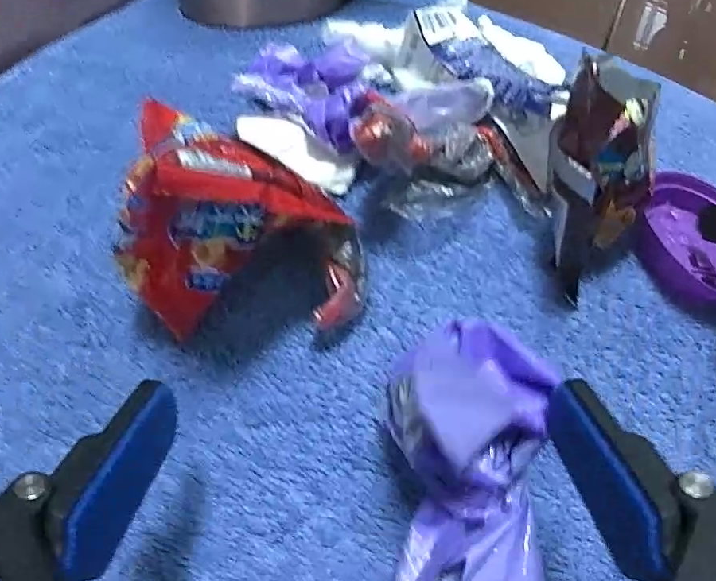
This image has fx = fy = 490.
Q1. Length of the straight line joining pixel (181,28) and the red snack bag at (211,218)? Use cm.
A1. Approximately 25.8 centimeters.

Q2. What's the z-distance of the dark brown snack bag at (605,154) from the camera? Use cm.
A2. Approximately 15.6 centimeters.

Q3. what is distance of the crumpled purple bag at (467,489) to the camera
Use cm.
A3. 11.6 centimeters from the camera.

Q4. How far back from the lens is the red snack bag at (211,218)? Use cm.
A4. Somewhere near 15.9 centimeters.

